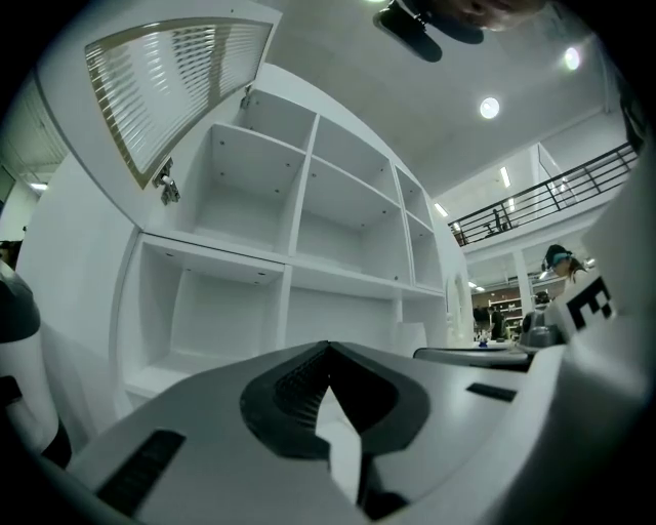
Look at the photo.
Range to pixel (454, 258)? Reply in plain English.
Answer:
Its depth is about 60.0 inches.
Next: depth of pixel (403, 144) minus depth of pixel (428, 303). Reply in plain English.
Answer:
Just about 97.1 inches.
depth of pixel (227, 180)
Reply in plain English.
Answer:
Approximately 17.8 inches.
